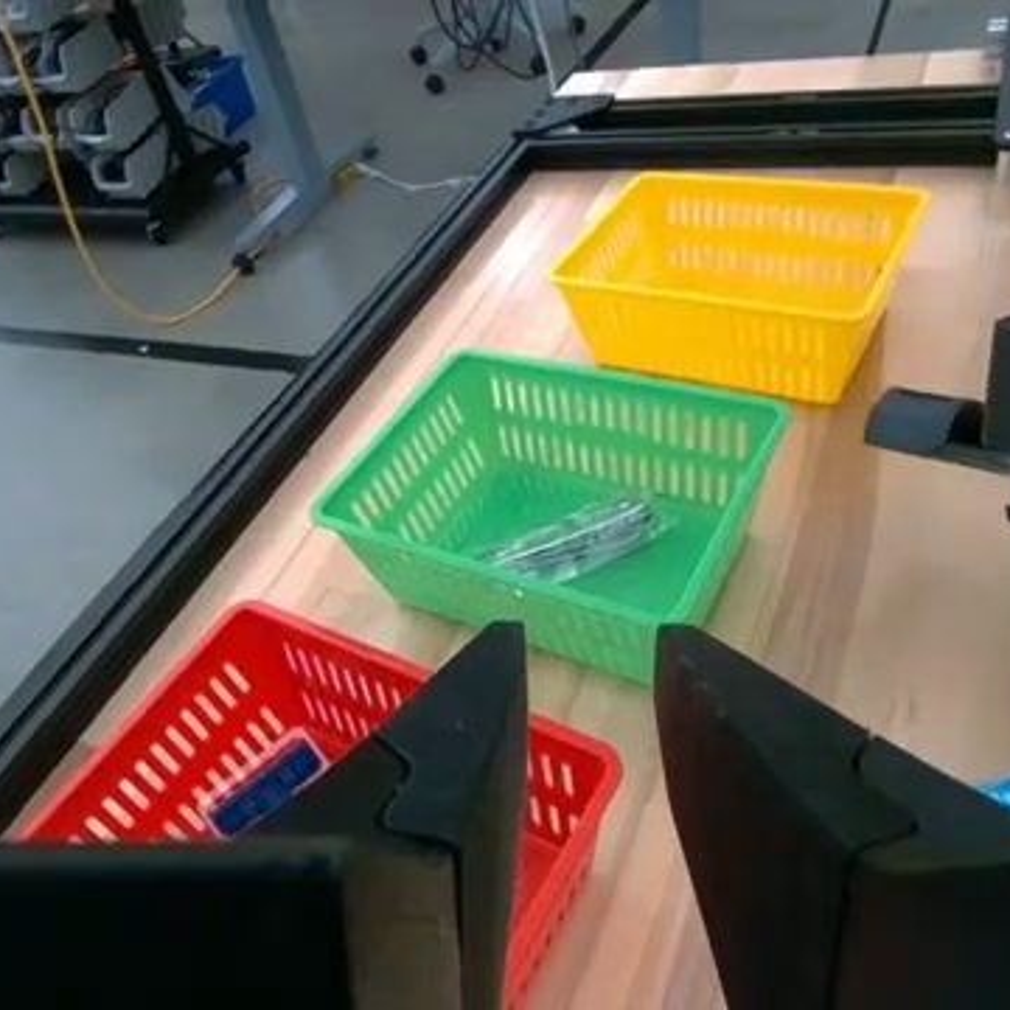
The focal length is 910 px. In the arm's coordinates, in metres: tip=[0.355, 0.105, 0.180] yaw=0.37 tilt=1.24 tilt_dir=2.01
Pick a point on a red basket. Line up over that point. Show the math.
Red basket: at (276, 674)
Where the gripper would land: below the image
Offset right in the image: about -0.124 m
Offset up in the image: about 0.140 m
Image right, in the arm's axes = (cos(yaw), sin(yaw)) = (cos(0.37), sin(0.37)) = (0.932, 0.362)
Image up, in the arm's axes = (-sin(yaw), cos(yaw)) = (-0.362, 0.932)
Move = offset right * image right + offset up * image up = -0.124 * (0.932, 0.362) + 0.140 * (-0.362, 0.932) = (-0.166, 0.086) m
Goal = tip + move = (0.355, 0.105) + (-0.166, 0.086) = (0.189, 0.191) m
Distance to move = sqrt((-0.166)^2 + 0.086^2) = 0.187 m
Already lined up (within 0.02 m)? 0.187 >= 0.02, so no
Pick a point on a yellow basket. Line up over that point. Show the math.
Yellow basket: at (694, 251)
Where the gripper would land: below the image
Offset right in the image: about 0.064 m
Offset up in the image: about 0.405 m
Image right, in the arm's axes = (cos(yaw), sin(yaw)) = (cos(0.37), sin(0.37)) = (0.932, 0.362)
Image up, in the arm's axes = (-sin(yaw), cos(yaw)) = (-0.362, 0.932)
Move = offset right * image right + offset up * image up = 0.064 * (0.932, 0.362) + 0.405 * (-0.362, 0.932) = (-0.087, 0.401) m
Goal = tip + move = (0.355, 0.105) + (-0.087, 0.401) = (0.268, 0.506) m
Distance to move = sqrt((-0.087)^2 + 0.401^2) = 0.410 m
Already lined up (within 0.02 m)? 0.410 >= 0.02, so no
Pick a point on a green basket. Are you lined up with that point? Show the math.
Green basket: at (520, 439)
Where the gripper would land: below the image
Offset right in the image: about -0.036 m
Offset up in the image: about 0.266 m
Image right, in the arm's axes = (cos(yaw), sin(yaw)) = (cos(0.37), sin(0.37)) = (0.932, 0.362)
Image up, in the arm's axes = (-sin(yaw), cos(yaw)) = (-0.362, 0.932)
Move = offset right * image right + offset up * image up = -0.036 * (0.932, 0.362) + 0.266 * (-0.362, 0.932) = (-0.130, 0.235) m
Goal = tip + move = (0.355, 0.105) + (-0.130, 0.235) = (0.225, 0.340) m
Distance to move = sqrt((-0.130)^2 + 0.235^2) = 0.269 m
Lined up (within 0.02 m)? 0.269 >= 0.02, so no
